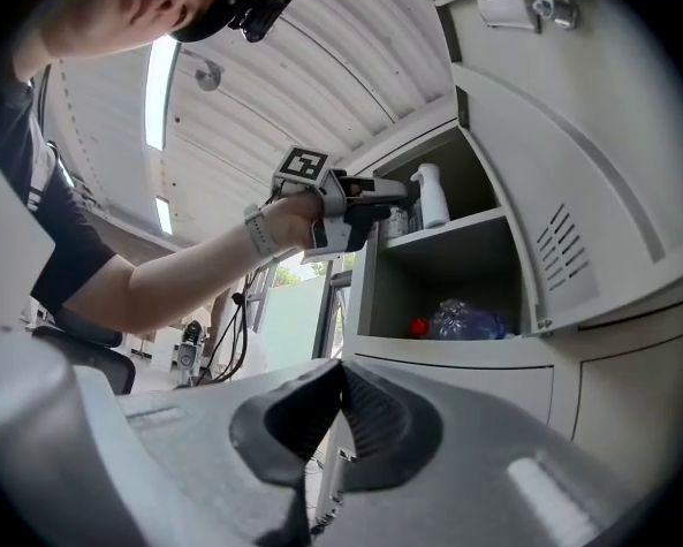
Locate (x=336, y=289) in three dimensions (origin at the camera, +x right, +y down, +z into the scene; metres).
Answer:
(-0.039, 0.139, 1.492)

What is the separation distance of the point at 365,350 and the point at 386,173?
17.30 inches

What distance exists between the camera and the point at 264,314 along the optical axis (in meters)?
2.530

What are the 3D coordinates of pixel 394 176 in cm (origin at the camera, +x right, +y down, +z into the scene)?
(14.6, -26.6, 43.5)

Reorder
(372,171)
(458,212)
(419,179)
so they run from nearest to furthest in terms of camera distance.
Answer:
(419,179)
(372,171)
(458,212)

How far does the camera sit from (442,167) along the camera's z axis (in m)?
0.377

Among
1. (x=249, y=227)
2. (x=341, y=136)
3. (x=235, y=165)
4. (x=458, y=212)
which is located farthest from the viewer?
(x=235, y=165)

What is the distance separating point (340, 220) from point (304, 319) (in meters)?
1.629

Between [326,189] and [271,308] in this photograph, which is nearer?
[326,189]

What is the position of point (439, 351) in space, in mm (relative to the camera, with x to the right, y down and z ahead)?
(118, 94, 184)

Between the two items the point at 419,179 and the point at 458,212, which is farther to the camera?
the point at 458,212

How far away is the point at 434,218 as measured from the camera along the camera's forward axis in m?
0.305

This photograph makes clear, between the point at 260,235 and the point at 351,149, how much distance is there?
1580 mm

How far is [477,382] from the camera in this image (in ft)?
0.459

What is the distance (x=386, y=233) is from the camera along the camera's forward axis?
39.6 cm

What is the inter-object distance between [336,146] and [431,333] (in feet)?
5.400

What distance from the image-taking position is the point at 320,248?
22.1cm

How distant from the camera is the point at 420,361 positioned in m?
0.194

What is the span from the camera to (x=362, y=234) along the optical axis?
0.959 feet

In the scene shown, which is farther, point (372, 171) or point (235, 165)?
point (235, 165)

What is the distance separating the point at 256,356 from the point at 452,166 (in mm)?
1441

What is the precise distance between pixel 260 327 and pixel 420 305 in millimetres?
2539

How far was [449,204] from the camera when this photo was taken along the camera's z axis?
47.8 cm
